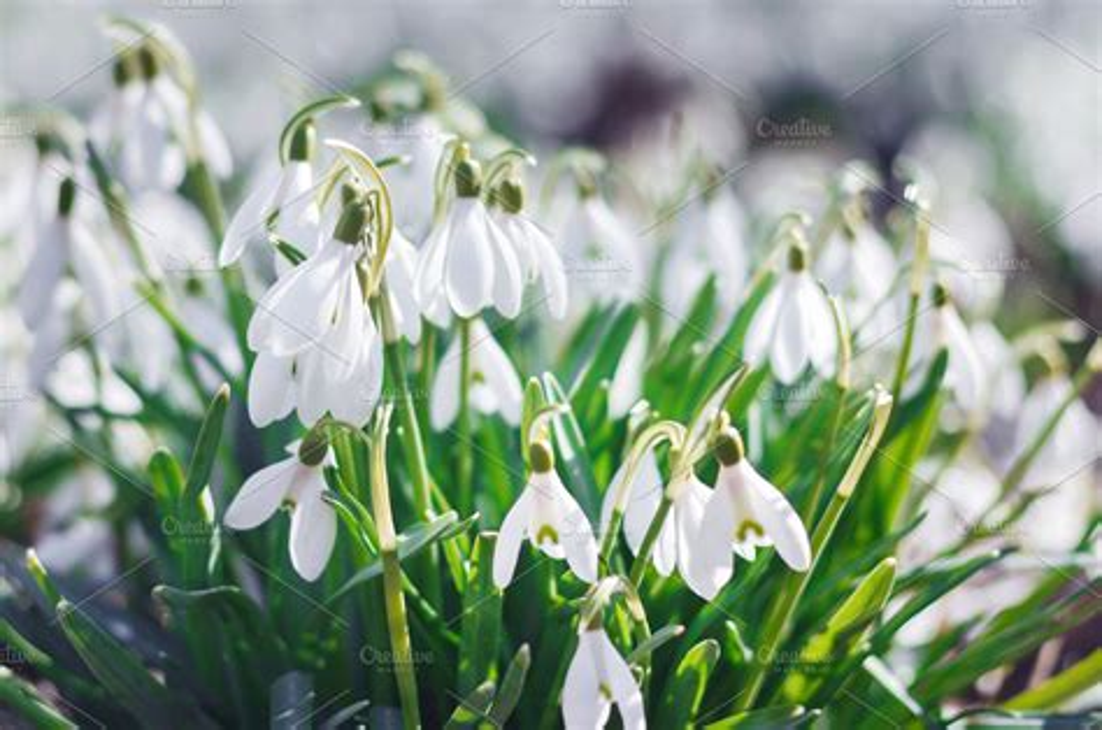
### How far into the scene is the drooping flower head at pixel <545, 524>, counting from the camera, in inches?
16.8in

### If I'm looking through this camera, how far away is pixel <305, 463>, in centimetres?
44.1cm

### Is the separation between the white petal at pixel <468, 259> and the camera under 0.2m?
nope

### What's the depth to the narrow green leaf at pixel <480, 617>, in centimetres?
45.0cm

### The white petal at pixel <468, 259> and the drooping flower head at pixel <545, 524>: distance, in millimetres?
59mm

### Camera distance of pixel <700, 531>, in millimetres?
428mm

